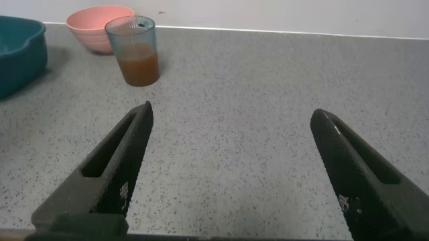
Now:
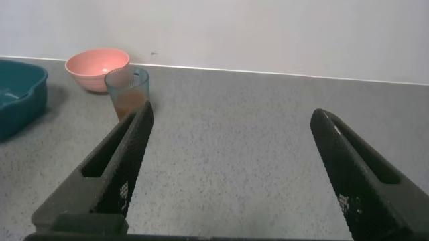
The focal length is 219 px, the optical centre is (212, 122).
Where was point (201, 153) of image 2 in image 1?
[215, 111]
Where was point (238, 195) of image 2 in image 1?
[259, 154]
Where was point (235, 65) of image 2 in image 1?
[252, 24]
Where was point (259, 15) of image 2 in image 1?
out of view
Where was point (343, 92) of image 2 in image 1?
[376, 51]
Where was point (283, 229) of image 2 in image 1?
[312, 191]
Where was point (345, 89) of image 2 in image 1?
[379, 47]
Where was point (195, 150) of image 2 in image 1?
[208, 108]
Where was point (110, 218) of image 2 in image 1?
on the gripper
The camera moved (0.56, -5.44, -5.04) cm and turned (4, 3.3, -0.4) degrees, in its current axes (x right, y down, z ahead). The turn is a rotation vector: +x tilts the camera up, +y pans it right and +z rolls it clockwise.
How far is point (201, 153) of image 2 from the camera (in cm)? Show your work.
Same point in image 1: (215, 111)
Lens distortion: small
Corrected for the turn = (215, 111) rotated by (-4, -3.3, 0.4) degrees = (202, 126)
Shift in y = 126 - 153 = -27 px
Pixels from centre = 126 - 122 = 4 px
Depth = (focal length * move down - pixels from centre * move ahead) / shift = (219 * (-5.44) - 4 * (-5.04)) / (-27) = (-1191.36 - (-20.16)) / (-27) = -1171.2 / (-27) = 43.4 cm
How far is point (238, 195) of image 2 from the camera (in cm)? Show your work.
Same point in image 1: (259, 154)
Lens distortion: small
Corrected for the turn = (259, 154) rotated by (-4, -3.3, 0.4) degrees = (246, 170)
Shift in y = 170 - 195 = -25 px
Pixels from centre = 170 - 122 = 48 px
Depth = (focal length * move down - pixels from centre * move ahead) / shift = (219 * (-5.44) - 48 * (-5.04)) / (-25) = (-1191.36 - (-241.92)) / (-25) = -949.44 / (-25) = 38.0 cm
